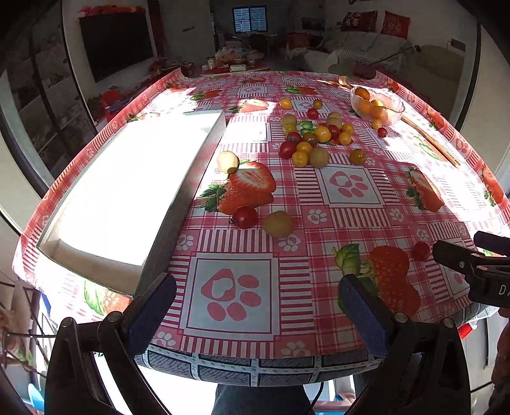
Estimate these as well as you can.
Is the red tomato at pixel 244,217 less than 10 millimetres wide from edge to edge?
no
in the frame, does the brownish fruit at pixel 278,223 sit left or right of the white tray at pixel 127,188?
right
Check this for me: is the brownish fruit at pixel 278,223 narrower than 39 millimetres?
yes
